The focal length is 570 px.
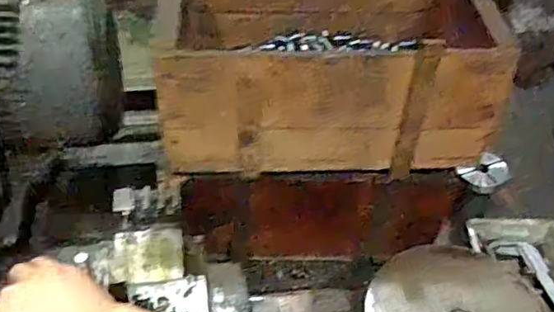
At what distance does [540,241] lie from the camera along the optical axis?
78.7cm

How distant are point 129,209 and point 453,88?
1.157ft

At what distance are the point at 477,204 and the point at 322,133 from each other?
0.968 ft

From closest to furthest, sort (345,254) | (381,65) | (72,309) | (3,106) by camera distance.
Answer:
(72,309), (381,65), (3,106), (345,254)

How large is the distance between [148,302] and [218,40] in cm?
38.5

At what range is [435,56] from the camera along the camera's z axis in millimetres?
554

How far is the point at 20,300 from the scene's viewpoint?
372 millimetres

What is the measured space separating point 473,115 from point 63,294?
432 mm

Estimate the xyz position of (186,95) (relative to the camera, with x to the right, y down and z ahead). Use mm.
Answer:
(-90, -61, 581)

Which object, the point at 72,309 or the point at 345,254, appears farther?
the point at 345,254

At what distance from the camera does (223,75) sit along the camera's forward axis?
575mm

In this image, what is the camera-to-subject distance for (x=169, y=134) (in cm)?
59.6

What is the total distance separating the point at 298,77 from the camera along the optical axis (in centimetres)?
57.7

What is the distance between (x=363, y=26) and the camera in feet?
2.478

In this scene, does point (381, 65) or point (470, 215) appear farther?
point (470, 215)

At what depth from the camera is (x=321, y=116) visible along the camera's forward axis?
606 mm

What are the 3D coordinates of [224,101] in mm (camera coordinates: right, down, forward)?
(-53, -55, 587)

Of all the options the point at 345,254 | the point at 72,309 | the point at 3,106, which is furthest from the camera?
the point at 345,254

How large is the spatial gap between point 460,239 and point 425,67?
31.3 centimetres

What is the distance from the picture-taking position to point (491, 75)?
0.566 metres

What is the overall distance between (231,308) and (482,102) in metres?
0.328

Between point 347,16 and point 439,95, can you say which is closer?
point 439,95

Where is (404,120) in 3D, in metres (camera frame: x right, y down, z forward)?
(0.135, -0.037, 0.604)
